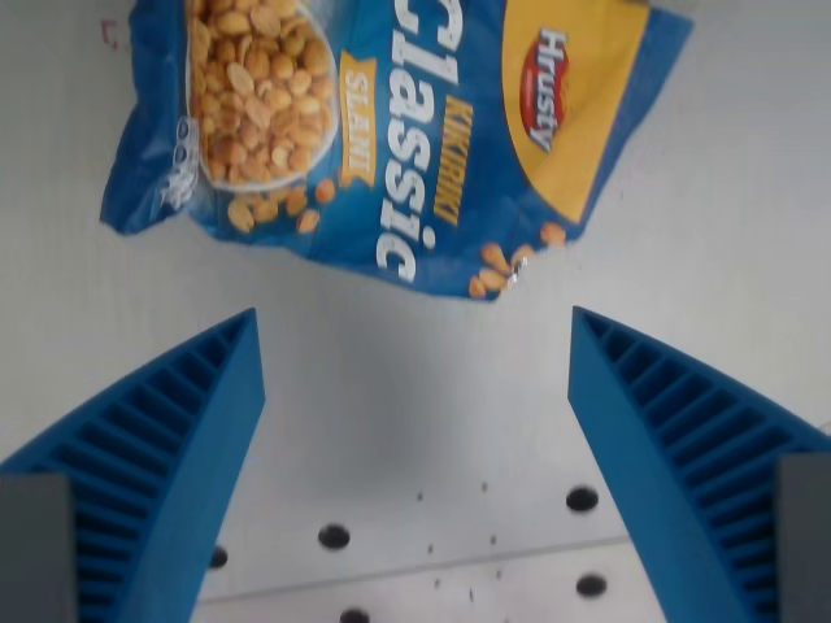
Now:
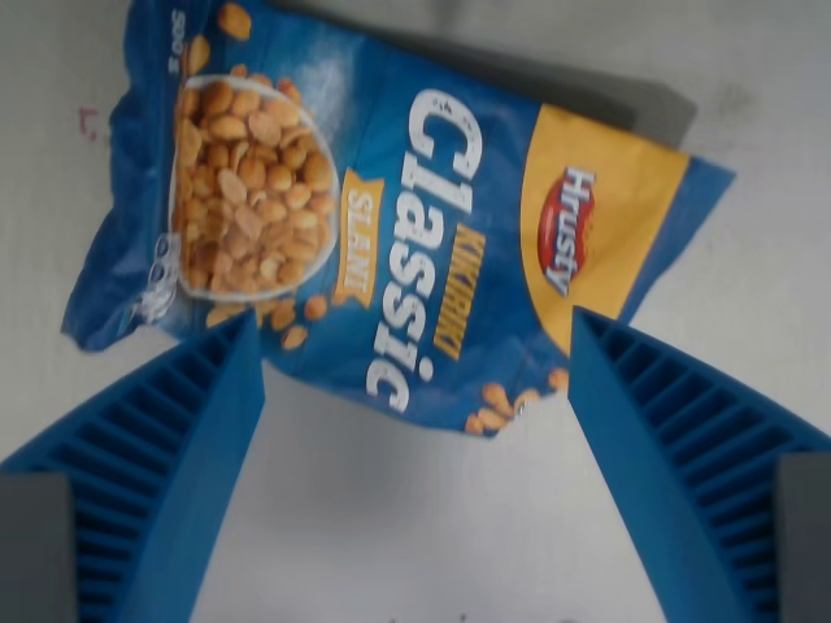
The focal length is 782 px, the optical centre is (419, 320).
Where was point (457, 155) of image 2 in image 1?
[440, 28]
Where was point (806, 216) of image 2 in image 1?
[770, 68]
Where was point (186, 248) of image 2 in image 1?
[204, 139]
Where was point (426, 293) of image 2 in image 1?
[423, 166]
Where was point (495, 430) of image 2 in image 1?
[496, 291]
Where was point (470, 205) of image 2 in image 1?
[456, 76]
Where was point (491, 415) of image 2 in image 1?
[491, 275]
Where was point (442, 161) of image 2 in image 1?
[427, 36]
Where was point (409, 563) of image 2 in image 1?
[430, 436]
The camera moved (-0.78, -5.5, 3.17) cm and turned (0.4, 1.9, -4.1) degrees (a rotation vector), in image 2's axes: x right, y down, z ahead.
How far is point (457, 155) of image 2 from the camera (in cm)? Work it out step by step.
In image 1: (440, 28)
Lens distortion: small
Without the rotation = (440, 28) rotated by (-0.4, -1.9, 4.1) degrees = (435, 36)
Parallax in y = 36 − 155 = -119 px
Pixels from centre = 36 − 320 = -284 px
Depth = (focal length × move down − pixels from centre × move ahead) / parallax = (782 × (-5.5) − (-284) × 3.17) / (-119) = (-4301 − (-900.28)) / (-119) = -3400.72 / (-119) = 28.6 cm
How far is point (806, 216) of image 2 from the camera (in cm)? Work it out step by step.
In image 1: (770, 68)
Lens distortion: small
Without the rotation = (770, 68) rotated by (-0.4, -1.9, 4.1) degrees = (755, 102)
Parallax in y = 102 − 216 = -114 px
Pixels from centre = 102 − 320 = -218 px
Depth = (focal length × move down − pixels from centre × move ahead) / parallax = (782 × (-5.5) − (-218) × 3.17) / (-114) = (-4301 − (-691.06)) / (-114) = -3609.94 / (-114) = 31.7 cm
